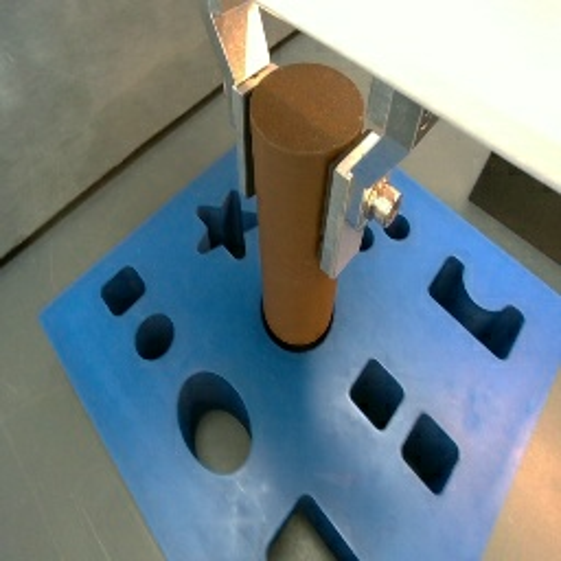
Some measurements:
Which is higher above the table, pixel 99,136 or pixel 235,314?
pixel 235,314
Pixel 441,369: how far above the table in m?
~0.048 m
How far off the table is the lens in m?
~0.223 m
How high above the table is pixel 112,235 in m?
~0.000 m
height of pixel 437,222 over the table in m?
~0.048 m
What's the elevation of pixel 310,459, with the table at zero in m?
~0.048 m
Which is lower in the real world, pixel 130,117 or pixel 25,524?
pixel 25,524
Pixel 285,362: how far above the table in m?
~0.048 m
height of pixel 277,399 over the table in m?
~0.048 m
